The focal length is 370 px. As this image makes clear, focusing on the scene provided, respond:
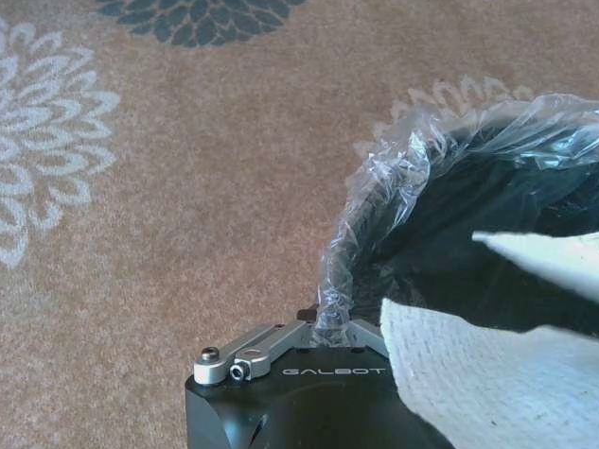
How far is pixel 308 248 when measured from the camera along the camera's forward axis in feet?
1.460

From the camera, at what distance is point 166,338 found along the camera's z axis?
39.3 centimetres

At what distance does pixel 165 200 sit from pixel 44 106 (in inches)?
8.82

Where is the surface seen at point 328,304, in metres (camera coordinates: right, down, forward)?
(0.013, 0.035, 0.160)

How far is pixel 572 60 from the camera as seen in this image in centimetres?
61.1

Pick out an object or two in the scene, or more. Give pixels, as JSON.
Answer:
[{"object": "paper", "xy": [490, 386]}, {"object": "crinkled clear bag", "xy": [377, 187]}]

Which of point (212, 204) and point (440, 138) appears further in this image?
point (212, 204)

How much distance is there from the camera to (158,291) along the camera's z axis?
0.412 m

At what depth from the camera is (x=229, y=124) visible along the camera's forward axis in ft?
1.673

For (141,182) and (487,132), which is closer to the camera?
(487,132)

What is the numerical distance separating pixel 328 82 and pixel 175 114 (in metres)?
0.225

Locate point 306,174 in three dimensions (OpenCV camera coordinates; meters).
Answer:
(0.009, -0.065, 0.486)

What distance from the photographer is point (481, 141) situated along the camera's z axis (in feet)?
0.577

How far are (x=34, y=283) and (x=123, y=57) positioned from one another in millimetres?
340

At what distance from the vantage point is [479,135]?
0.174m

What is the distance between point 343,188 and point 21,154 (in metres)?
0.409

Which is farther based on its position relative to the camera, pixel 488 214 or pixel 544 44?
pixel 544 44

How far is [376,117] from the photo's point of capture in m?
0.532
